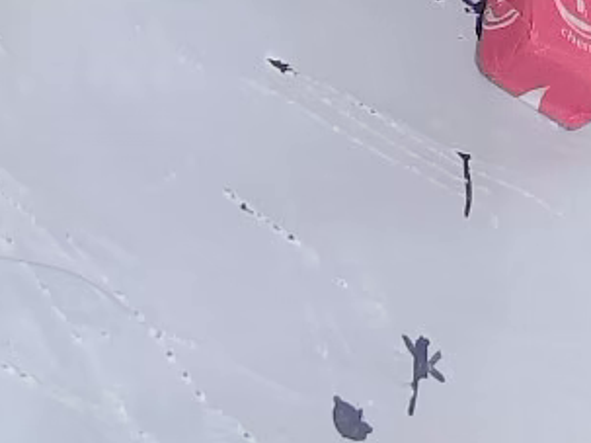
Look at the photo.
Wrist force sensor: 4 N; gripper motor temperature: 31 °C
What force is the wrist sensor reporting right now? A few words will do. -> 4 N
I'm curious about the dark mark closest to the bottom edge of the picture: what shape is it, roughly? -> A rounded blob
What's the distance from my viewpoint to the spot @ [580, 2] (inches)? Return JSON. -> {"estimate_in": 6.8}
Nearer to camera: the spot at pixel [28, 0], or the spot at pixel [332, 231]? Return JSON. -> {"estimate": "spot at pixel [28, 0]"}
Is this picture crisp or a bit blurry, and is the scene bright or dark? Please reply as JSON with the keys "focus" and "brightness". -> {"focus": "a bit blurry", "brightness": "bright"}
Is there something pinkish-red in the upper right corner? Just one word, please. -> Yes
